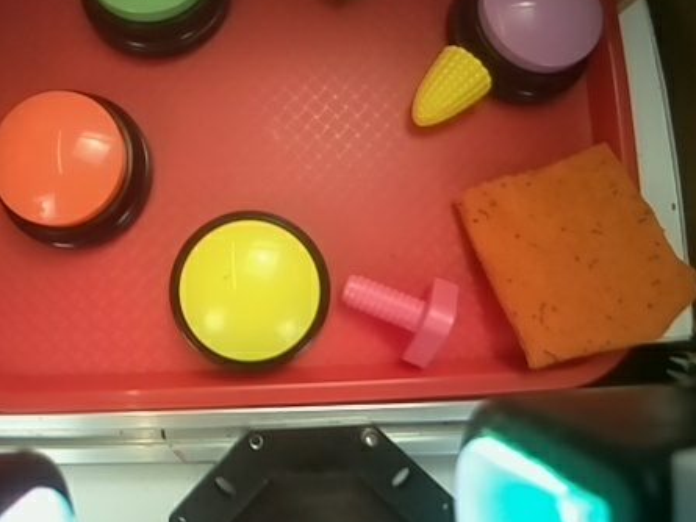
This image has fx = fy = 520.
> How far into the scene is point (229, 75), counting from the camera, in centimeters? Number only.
29.8
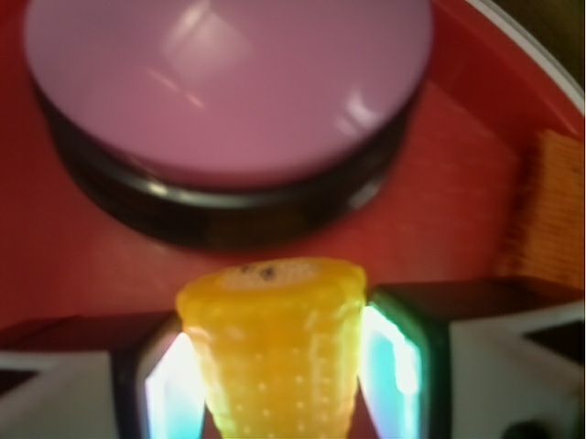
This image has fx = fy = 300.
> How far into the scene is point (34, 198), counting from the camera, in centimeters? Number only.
7.1
